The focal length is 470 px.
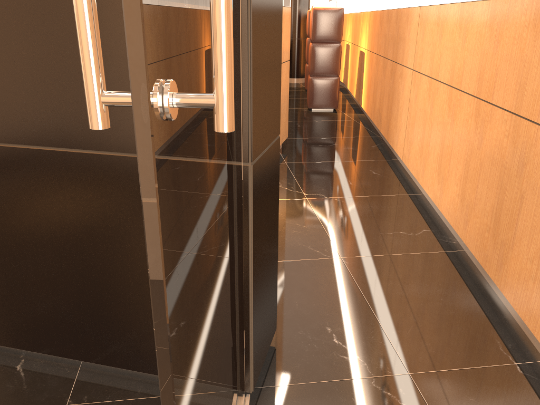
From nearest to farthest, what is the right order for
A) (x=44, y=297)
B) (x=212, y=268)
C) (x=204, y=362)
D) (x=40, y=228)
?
1. (x=204, y=362)
2. (x=212, y=268)
3. (x=40, y=228)
4. (x=44, y=297)

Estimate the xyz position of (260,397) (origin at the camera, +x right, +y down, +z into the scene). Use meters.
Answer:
(-0.04, 0.74, 1.78)

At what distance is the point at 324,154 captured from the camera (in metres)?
4.96

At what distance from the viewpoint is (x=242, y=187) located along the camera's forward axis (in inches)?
56.5

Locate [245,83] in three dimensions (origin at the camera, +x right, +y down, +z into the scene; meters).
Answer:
(-0.07, -0.33, 1.32)

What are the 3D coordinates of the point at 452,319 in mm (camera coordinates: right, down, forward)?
(877, 565, 2250)

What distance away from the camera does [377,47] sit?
5869mm

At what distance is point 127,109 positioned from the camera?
1432mm

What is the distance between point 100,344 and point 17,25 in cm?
117

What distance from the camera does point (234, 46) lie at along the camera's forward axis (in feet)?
3.73

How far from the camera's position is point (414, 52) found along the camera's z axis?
4065 millimetres

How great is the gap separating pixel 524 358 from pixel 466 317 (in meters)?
0.32

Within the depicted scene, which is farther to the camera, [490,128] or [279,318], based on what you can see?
[490,128]

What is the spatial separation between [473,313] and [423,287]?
29 cm

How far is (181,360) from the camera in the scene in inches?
25.8

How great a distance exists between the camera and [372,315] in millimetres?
2277

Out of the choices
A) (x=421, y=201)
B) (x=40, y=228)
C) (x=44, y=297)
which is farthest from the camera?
(x=421, y=201)

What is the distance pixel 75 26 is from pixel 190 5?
0.89 metres

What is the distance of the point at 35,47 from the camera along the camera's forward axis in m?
1.43

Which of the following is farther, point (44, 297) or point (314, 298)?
point (314, 298)

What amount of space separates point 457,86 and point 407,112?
4.25 feet

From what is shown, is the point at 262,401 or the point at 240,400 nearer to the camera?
the point at 240,400

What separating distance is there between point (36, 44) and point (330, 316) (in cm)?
167
